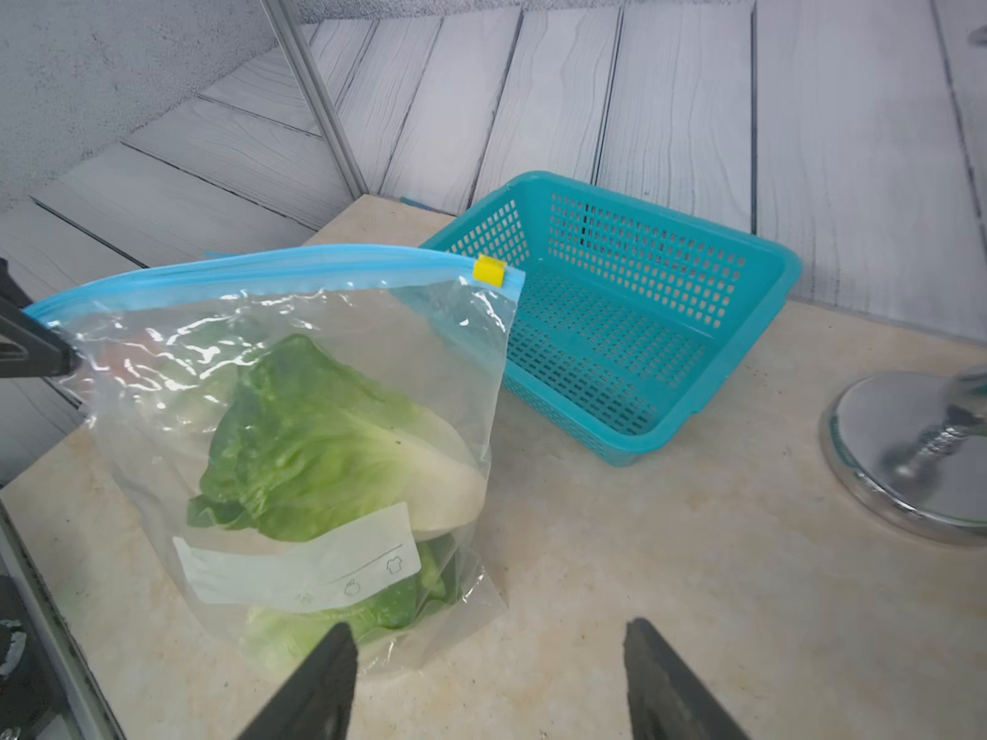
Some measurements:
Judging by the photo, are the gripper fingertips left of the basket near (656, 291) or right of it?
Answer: Left
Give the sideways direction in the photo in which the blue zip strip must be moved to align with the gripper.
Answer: Right
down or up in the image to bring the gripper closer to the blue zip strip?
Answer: Up
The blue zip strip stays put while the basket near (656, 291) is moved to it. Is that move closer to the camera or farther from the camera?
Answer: Closer
